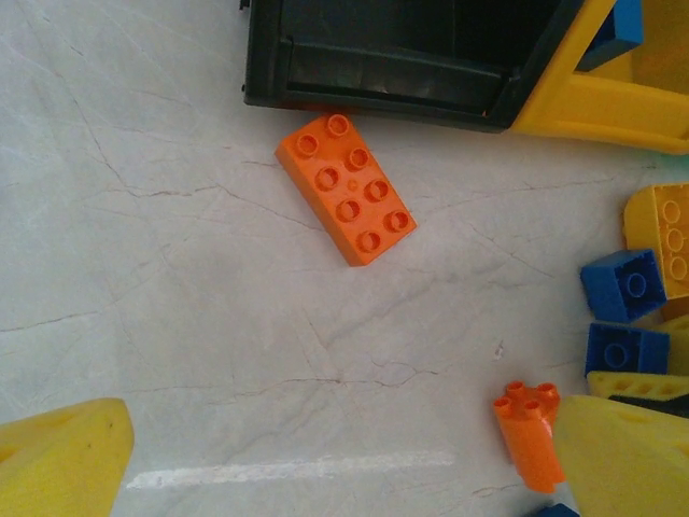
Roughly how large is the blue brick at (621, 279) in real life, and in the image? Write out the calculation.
Physical size ≈ 3.7 cm
Opposite edges: (613, 253), (634, 319)
Size in pixels = sqrt((634 - 613)^2 + (319 - 253)^2) = 69 px
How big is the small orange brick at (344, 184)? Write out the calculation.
Physical size ≈ 6.2 cm
Opposite edges: (304, 126), (387, 248)
Size in pixels = sqrt((387 - 304)^2 + (248 - 126)^2) = 148 px
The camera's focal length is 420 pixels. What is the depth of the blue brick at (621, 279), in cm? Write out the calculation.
Depth = focal length * physical size / size in pixels = 420 * 3.7 / 69 = 22.5 cm
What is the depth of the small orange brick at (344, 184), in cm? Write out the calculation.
Depth = focal length * physical size / size in pixels = 420 * 6.2 / 148 = 17.6 cm
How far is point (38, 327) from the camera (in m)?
0.161
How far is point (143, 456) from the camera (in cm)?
17.0
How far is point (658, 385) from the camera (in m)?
0.187
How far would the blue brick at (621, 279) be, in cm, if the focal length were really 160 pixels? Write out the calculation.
Depth = focal length * physical size / size in pixels = 160 * 3.7 / 69 = 8.6 cm
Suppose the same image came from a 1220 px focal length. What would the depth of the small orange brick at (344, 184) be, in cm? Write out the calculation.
Depth = focal length * physical size / size in pixels = 1220 * 6.2 / 148 = 51.1 cm
